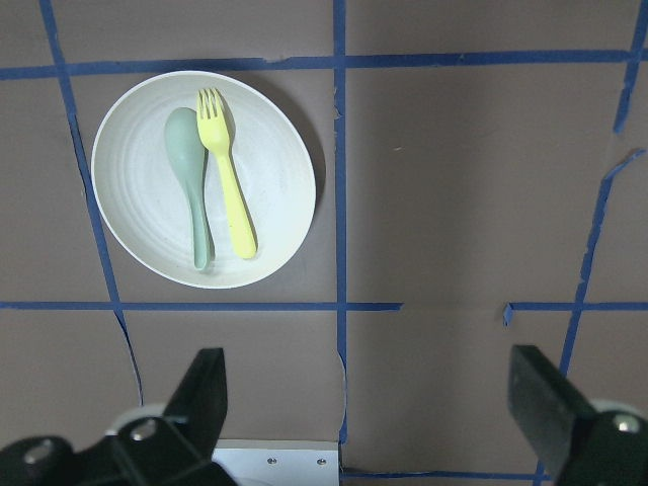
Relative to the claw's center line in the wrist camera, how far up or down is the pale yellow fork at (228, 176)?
0.040 metres up.
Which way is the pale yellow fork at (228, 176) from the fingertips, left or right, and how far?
0.112 metres left.
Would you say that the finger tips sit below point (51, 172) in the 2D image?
Yes.
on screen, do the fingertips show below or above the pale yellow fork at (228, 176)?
Below.
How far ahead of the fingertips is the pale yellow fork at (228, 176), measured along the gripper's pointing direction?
Approximately 0.281 metres.
